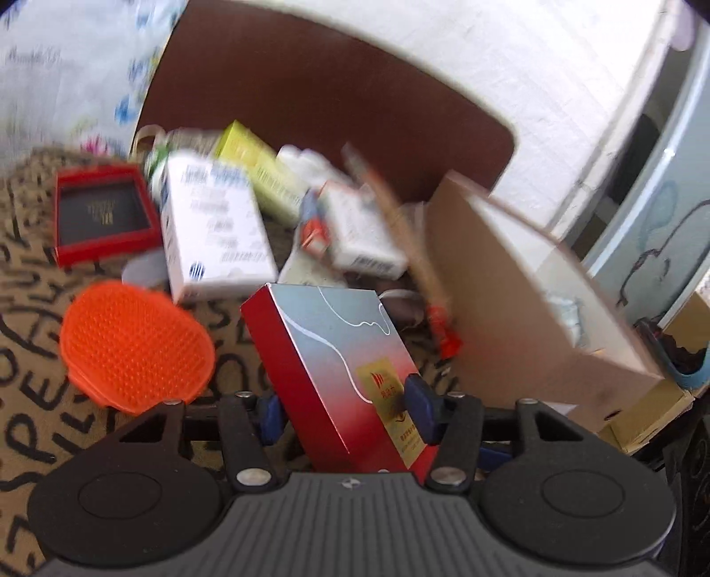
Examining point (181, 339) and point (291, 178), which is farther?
point (291, 178)

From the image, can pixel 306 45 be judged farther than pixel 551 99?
No

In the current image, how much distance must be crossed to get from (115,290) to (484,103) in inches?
19.39

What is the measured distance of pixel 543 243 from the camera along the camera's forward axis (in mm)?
453

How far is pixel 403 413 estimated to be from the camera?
0.441 ft

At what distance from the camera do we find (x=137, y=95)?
0.283 m

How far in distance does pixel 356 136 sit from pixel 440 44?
18.5cm

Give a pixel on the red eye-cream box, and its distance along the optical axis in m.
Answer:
(333, 364), 0.121 m

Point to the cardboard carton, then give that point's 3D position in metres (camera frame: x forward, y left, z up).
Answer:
(524, 302), at (0.212, -0.124, 0.001)

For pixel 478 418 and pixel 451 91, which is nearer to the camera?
pixel 478 418

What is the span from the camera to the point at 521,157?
44.2cm

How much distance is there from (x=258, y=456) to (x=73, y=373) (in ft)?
0.472

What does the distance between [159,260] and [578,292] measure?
0.517 metres

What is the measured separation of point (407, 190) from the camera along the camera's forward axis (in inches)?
16.42

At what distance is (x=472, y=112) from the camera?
1.166 feet

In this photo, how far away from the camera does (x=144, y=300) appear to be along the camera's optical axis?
18.9 centimetres

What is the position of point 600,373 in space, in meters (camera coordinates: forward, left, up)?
(0.188, -0.185, -0.052)

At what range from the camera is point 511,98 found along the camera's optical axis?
37.9 cm

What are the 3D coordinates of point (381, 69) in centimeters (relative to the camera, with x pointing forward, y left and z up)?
(31.7, -3.7, 27.4)
